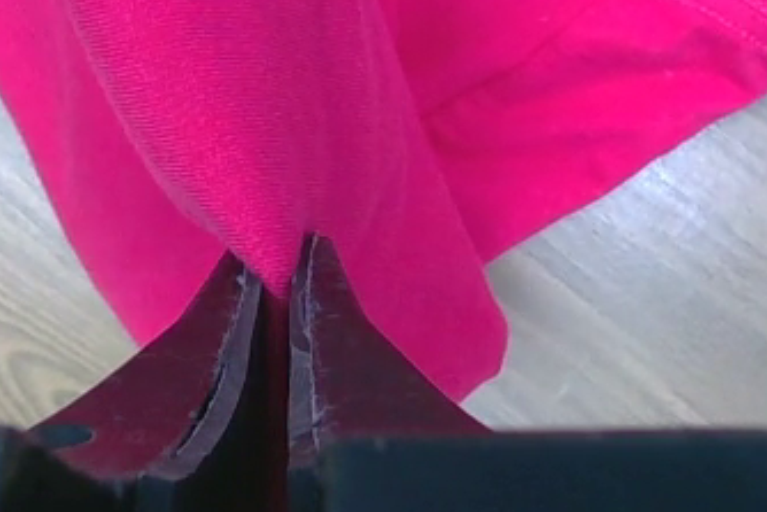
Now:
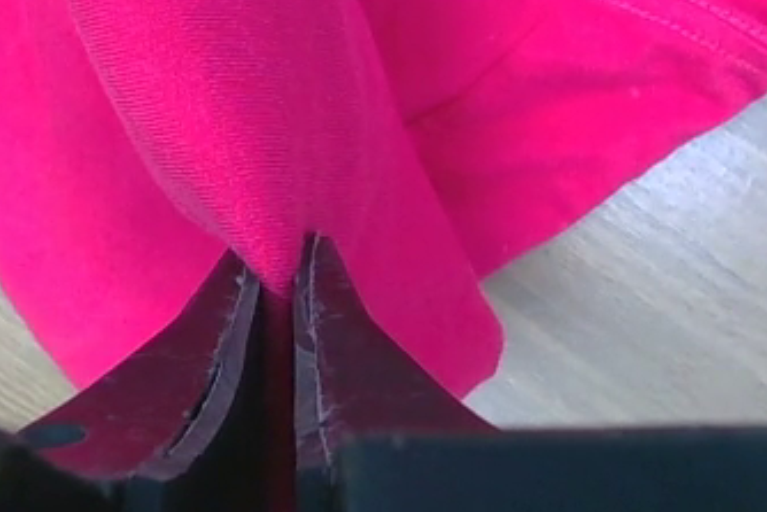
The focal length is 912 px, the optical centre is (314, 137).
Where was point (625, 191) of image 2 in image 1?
[656, 165]
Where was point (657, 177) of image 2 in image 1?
[685, 154]
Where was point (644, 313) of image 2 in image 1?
[667, 278]
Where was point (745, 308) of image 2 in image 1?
[758, 277]
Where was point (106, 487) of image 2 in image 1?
on the gripper
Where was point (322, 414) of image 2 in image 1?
on the gripper
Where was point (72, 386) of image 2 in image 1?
[125, 334]
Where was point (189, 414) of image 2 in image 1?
on the gripper
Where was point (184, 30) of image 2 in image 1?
moved
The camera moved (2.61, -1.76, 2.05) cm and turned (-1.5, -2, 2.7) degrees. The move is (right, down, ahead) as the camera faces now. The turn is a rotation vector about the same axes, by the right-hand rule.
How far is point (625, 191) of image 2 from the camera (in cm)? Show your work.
Same point in image 1: (656, 165)
Lens distortion: small
Corrected for the turn = (656, 165) rotated by (1.5, 2, -2.7) degrees = (693, 124)
Shift in x = 693 - 625 = 68 px
Pixels from centre = 693 - 314 = 379 px
Depth = (focal length × move right - pixels from centre × move ahead) / shift = (912 × 2.61 - 379 × 2.05) / 68 = (2380.32 - 776.95) / 68 = 1603.37 / 68 = 23.6 cm
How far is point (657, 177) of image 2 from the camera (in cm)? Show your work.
Same point in image 1: (685, 154)
Lens distortion: small
Corrected for the turn = (685, 154) rotated by (1.5, 2, -2.7) degrees = (723, 112)
Shift in x = 723 - 657 = 66 px
Pixels from centre = 723 - 314 = 409 px
Depth = (focal length × move right - pixels from centre × move ahead) / shift = (912 × 2.61 - 409 × 2.05) / 66 = (2380.32 - 838.45) / 66 = 1541.87 / 66 = 23.4 cm
